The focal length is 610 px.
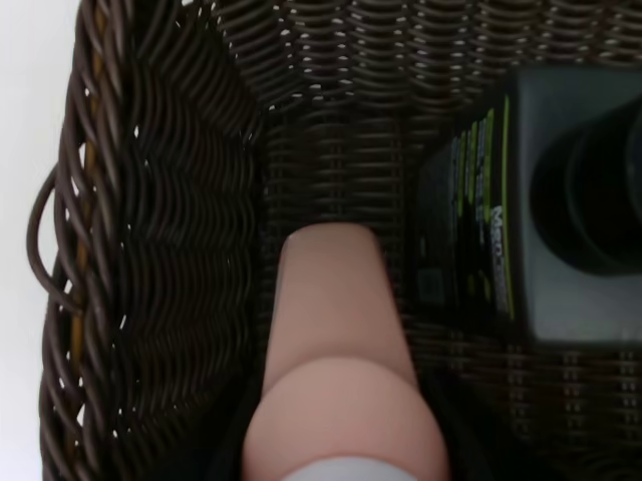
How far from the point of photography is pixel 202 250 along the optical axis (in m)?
0.196

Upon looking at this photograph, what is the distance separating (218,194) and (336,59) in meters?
0.064

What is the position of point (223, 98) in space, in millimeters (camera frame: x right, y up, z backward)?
(-35, 49, -206)

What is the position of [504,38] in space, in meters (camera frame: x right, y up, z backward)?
(0.059, 0.068, -0.203)

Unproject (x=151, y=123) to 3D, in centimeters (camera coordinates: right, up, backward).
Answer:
(-4.7, 3.3, -16.6)

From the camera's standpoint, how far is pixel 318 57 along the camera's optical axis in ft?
0.713

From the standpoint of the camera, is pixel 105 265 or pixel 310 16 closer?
pixel 105 265

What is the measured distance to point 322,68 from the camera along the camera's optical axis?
0.725 feet

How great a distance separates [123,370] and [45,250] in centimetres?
10.3

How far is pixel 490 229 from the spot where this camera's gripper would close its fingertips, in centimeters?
5.1

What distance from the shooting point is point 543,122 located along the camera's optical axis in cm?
12.7

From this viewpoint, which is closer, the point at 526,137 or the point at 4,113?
the point at 526,137

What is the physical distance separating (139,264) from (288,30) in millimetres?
98

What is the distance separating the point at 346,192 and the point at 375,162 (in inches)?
0.63

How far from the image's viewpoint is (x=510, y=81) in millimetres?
134

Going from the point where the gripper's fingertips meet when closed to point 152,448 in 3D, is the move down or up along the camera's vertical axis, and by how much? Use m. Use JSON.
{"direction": "down", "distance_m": 0.024}

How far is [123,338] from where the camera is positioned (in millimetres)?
154

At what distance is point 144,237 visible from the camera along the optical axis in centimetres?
16.2

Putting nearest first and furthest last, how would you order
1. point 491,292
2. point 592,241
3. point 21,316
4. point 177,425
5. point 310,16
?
point 592,241, point 491,292, point 177,425, point 310,16, point 21,316

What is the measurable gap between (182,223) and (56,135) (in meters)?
0.090

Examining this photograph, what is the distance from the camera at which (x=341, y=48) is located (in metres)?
0.213

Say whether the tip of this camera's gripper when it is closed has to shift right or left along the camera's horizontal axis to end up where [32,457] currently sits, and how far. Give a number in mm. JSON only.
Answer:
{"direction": "left", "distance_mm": 46}

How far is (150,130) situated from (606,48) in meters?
0.149

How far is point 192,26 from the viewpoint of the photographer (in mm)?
183

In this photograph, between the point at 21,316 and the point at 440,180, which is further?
the point at 21,316

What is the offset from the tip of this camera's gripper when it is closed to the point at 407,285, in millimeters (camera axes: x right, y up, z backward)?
(27, 15, -102)

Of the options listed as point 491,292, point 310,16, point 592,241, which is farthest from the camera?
point 310,16
